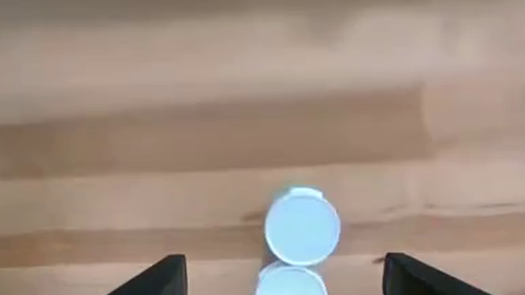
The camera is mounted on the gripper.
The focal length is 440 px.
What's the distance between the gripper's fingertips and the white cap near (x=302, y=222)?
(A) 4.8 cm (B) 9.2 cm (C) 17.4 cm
(A) 4.8 cm
